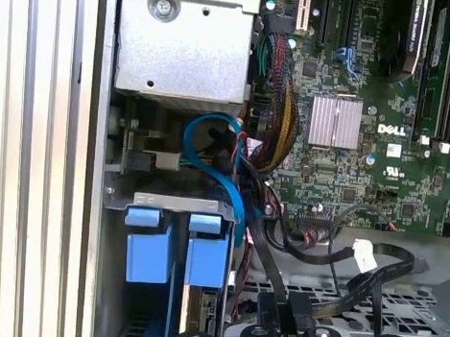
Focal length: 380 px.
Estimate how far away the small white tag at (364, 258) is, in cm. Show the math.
Actual size ≈ 2.0 cm
Edge pixels: (360, 239), (368, 271)
Size in pixels = √((368 - 360)² + (271 - 239)²) = 33 px
Distance = focal length × actual size / size in pixels = 380 × 2.0 / 33 = 23.0 cm
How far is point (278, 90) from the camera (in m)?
0.25
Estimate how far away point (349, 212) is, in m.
0.34
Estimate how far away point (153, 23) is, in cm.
17.8
